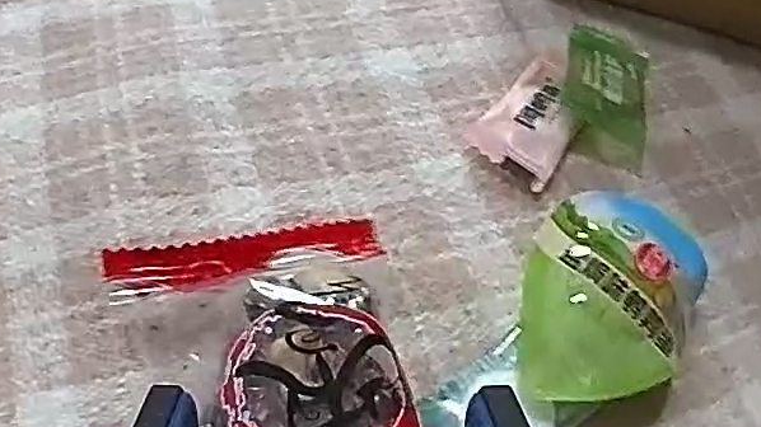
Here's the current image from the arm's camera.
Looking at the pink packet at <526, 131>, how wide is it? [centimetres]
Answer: About 2.1 centimetres
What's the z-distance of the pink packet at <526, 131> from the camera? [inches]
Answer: About 7.2 inches
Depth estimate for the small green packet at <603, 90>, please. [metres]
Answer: About 0.190 metres
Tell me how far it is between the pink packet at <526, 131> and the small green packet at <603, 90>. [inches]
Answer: About 1.0 inches
